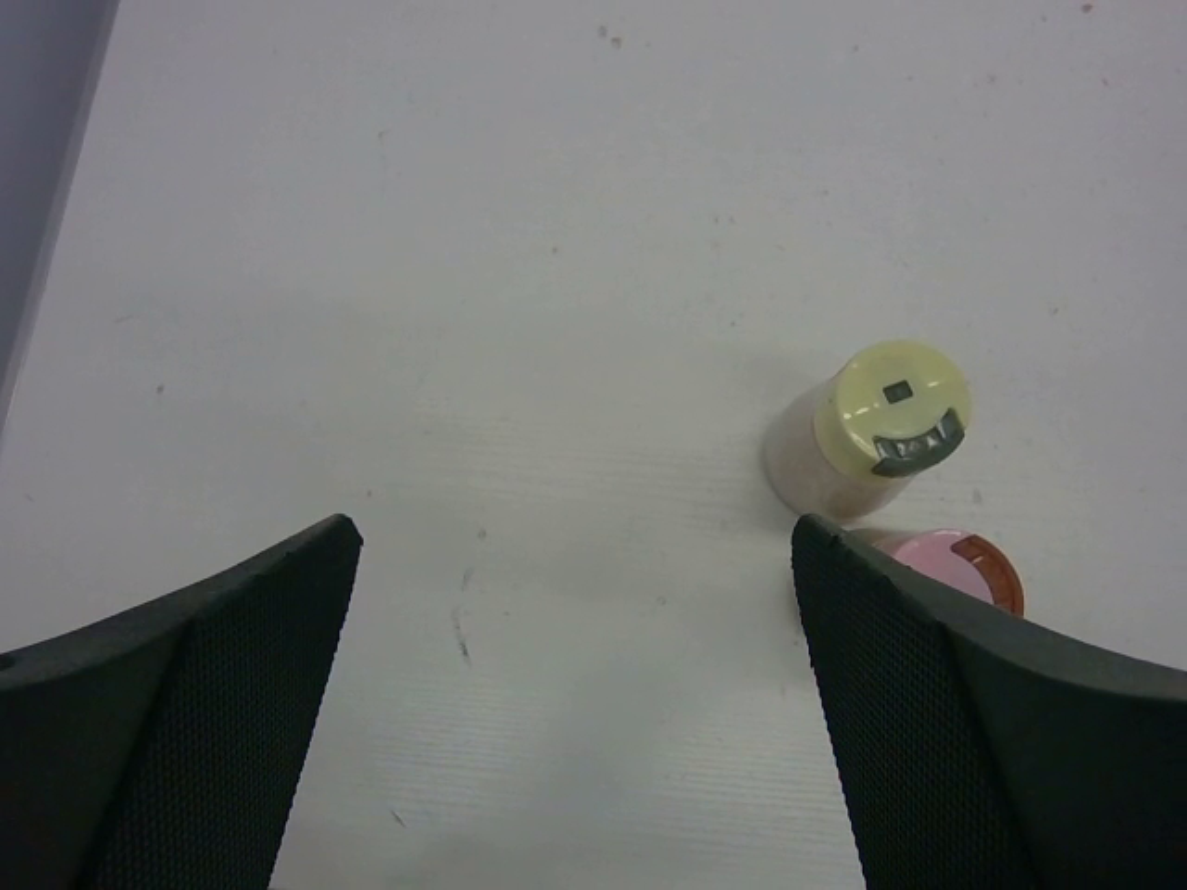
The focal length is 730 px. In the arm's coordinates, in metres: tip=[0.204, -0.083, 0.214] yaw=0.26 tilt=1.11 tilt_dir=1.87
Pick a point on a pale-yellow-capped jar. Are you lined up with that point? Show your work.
Pale-yellow-capped jar: at (893, 416)
Going straight down, the gripper lands at: (611, 614)
Gap right in the image ≈ 0.102 m
Gap up in the image ≈ 0.062 m
Image right, in the arm's axes = (cos(yaw), sin(yaw)) = (cos(0.26), sin(0.26)) = (0.966, 0.257)
Image up, in the arm's axes = (-sin(yaw), cos(yaw)) = (-0.257, 0.966)
Move = gap right × image right + gap up × image up = 0.102 × (0.966, 0.257) + 0.062 × (-0.257, 0.966) = (0.083, 0.086) m
New position = tip + move = (0.204, -0.083) + (0.083, 0.086) = (0.287, 0.003) m
Distance to move = √(0.083² + 0.086²) = 0.120 m
Lined up (within 0.02 m)? 0.120 ≥ 0.02, so no
